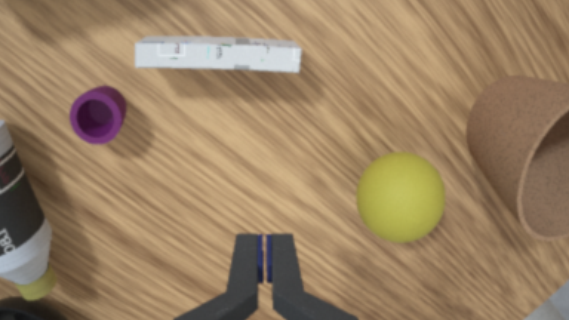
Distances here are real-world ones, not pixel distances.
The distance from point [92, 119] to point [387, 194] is 17.9 cm.
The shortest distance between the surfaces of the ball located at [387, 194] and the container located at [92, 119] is 14.3 cm.
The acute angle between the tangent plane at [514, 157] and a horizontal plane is 86°.
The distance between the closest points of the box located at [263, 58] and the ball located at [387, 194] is 7.4 cm.
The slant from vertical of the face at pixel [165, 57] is 90°.
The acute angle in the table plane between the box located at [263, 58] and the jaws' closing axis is 4°.
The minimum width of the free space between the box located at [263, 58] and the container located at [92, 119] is 2.5 cm.
